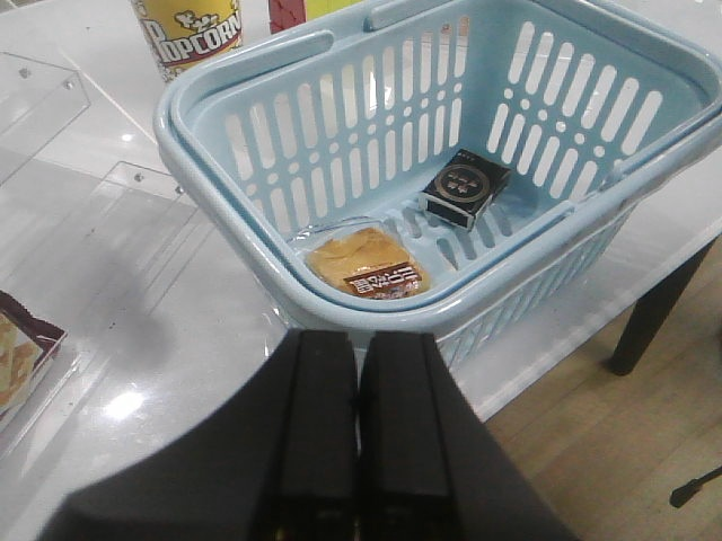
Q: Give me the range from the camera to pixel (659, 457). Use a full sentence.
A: From where the picture was taken, pixel (659, 457) is about 1.149 m away.
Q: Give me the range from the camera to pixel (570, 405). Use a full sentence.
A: From where the picture was taken, pixel (570, 405) is about 1.223 m away.
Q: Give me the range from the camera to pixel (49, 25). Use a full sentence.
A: From where the picture was taken, pixel (49, 25) is about 0.729 m away.
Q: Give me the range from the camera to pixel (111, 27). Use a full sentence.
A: From where the picture was taken, pixel (111, 27) is about 0.726 m away.
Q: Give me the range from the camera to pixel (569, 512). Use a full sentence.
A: From where the picture was taken, pixel (569, 512) is about 1.084 m away.
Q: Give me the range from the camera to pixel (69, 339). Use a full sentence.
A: From where the picture was taken, pixel (69, 339) is about 0.434 m away.
